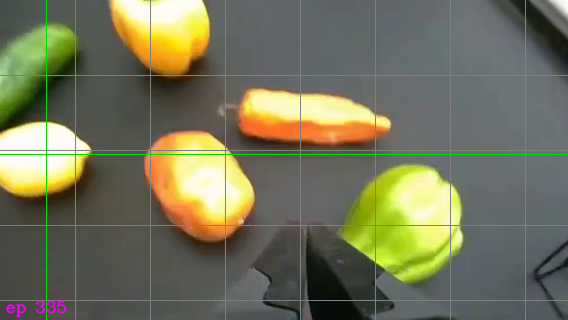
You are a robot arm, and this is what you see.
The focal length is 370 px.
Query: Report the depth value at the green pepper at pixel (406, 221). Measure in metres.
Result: 0.223
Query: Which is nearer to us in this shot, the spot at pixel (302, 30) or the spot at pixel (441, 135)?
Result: spot at pixel (441, 135)
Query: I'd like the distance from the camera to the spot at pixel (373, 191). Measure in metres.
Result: 0.245
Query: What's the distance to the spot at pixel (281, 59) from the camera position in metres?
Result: 0.369
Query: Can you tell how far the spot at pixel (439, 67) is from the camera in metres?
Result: 0.365
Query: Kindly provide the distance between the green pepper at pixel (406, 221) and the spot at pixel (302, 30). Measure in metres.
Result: 0.247
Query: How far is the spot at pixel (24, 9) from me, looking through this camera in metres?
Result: 0.405
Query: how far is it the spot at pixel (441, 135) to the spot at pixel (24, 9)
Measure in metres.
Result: 0.456
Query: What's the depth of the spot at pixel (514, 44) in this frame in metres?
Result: 0.383
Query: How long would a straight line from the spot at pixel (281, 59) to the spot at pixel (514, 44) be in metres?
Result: 0.237
